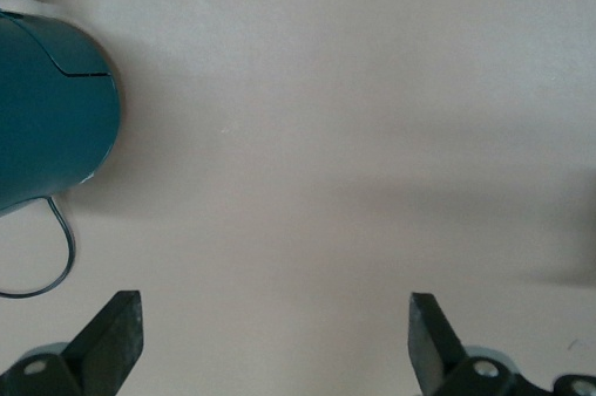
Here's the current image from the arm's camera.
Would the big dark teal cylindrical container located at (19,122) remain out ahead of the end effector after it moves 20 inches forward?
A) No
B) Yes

A

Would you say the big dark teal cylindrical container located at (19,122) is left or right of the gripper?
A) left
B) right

A

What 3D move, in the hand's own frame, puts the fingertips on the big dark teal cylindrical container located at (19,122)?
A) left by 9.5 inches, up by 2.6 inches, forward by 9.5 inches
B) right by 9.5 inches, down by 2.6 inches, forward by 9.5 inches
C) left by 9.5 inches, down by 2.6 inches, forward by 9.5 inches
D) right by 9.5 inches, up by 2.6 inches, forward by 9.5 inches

A

